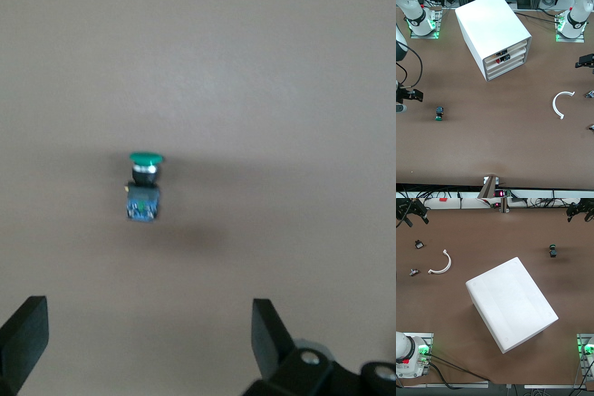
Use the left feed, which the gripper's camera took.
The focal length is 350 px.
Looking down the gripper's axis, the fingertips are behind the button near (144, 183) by 0.248m.
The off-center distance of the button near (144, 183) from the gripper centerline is 0.024m to the left.
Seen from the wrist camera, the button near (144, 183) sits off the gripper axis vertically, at 0.027m up.
